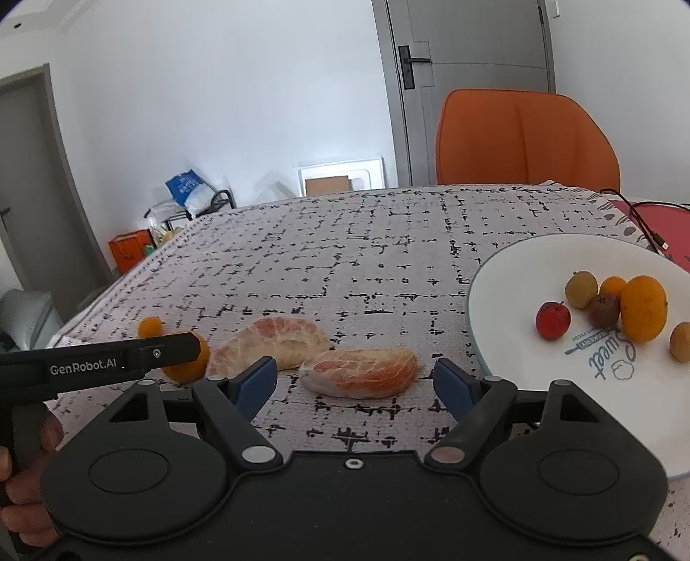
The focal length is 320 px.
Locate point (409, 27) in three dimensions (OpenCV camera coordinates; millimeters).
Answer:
(262, -1249, 1178)

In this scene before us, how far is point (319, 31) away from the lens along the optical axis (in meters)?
1.252

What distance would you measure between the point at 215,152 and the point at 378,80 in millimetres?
1040

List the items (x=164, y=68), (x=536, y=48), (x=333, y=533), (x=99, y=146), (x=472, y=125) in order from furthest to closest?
1. (x=99, y=146)
2. (x=164, y=68)
3. (x=536, y=48)
4. (x=472, y=125)
5. (x=333, y=533)

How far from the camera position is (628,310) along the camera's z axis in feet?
0.488

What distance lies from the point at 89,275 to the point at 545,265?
299.4 cm

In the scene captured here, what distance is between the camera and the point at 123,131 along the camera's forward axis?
1.630m

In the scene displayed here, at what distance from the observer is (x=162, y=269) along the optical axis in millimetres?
378

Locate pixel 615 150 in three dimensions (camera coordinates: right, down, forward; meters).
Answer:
(0.979, -0.506, 0.833)

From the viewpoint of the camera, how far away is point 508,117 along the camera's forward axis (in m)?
0.616

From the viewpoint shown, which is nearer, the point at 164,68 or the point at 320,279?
the point at 320,279

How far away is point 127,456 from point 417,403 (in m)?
0.149

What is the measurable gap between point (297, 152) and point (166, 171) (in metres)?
0.956

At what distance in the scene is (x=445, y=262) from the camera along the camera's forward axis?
27.9cm

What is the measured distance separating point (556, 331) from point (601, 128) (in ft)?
4.247

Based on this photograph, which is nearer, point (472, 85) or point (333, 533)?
point (333, 533)

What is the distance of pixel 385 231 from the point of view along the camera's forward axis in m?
0.351

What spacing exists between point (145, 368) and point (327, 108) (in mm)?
1664

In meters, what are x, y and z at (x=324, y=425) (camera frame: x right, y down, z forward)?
(-0.017, 0.077, 0.165)

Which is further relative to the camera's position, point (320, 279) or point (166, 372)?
point (320, 279)

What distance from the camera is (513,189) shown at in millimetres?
416

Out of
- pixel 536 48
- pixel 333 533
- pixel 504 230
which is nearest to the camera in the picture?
pixel 333 533

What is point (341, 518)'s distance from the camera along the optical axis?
41mm
